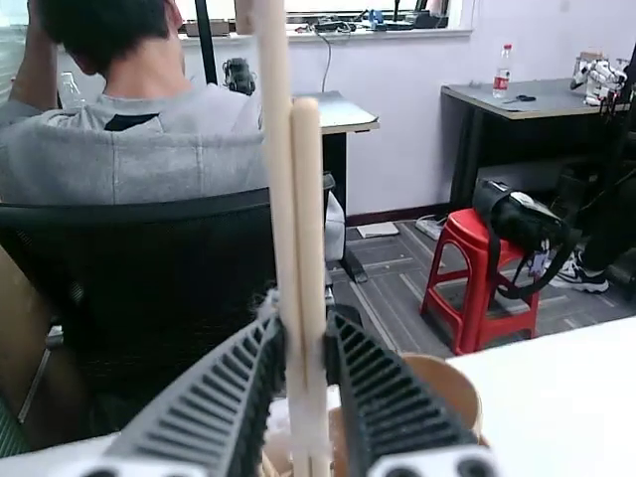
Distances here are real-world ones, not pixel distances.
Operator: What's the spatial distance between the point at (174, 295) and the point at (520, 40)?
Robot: 2.61 meters
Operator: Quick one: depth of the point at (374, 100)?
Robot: 2.49 meters
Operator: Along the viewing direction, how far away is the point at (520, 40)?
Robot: 2.54 meters
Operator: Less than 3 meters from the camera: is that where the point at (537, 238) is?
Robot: yes
